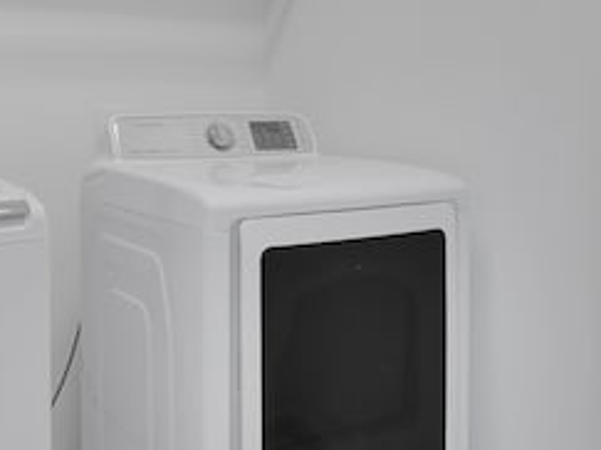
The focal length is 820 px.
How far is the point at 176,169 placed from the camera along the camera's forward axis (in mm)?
1979

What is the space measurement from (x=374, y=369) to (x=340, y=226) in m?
0.36

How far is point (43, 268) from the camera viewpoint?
155 centimetres

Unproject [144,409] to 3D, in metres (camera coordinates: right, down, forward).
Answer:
(-0.36, 0.41, 1.90)

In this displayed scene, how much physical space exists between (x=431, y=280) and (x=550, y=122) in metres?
0.45

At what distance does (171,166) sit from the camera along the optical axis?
202 cm

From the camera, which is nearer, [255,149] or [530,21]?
[530,21]

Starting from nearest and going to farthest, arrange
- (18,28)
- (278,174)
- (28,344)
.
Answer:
1. (28,344)
2. (278,174)
3. (18,28)

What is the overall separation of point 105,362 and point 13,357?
56 centimetres

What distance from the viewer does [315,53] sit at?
2.57 metres

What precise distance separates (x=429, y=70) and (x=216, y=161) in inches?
24.3

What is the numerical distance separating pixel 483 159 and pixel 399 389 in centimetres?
59

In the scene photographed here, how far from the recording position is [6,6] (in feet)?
7.36

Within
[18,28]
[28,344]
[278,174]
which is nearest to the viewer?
[28,344]

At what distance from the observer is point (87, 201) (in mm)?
2102

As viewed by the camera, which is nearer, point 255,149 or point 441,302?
point 441,302

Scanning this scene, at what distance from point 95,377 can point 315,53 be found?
3.87 feet

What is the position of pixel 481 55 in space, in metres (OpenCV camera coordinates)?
(0.44, -0.42, 2.05)

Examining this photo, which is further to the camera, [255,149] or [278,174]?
[255,149]

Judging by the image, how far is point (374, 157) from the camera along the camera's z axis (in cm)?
239

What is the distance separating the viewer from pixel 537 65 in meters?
1.92

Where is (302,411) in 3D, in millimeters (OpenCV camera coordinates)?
(-3, 384, 1806)

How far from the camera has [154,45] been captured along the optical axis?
2.54 meters
